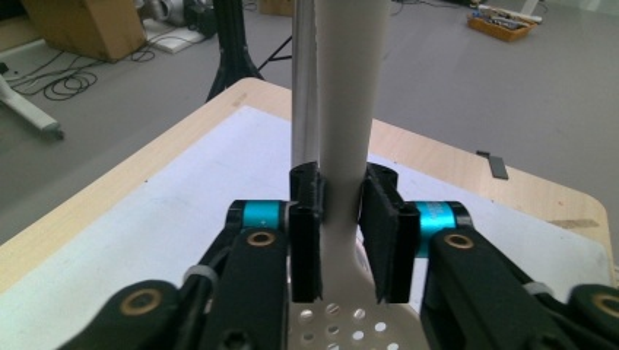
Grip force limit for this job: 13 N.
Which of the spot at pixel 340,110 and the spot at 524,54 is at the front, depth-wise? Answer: spot at pixel 340,110
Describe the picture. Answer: A black gripper with teal parts grips a pale utensil with holes in its lower end over a wooden table with a white surface, with a grey floor, a cardboard box and cables behind.
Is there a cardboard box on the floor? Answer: Yes, there is a brown cardboard box on the floor in the background.
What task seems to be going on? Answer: A robot gripper seems to be holding a perforated utensil by its long handle above a table.
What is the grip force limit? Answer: The grip force limit is 13 N.
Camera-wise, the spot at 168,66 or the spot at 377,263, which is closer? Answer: spot at 377,263
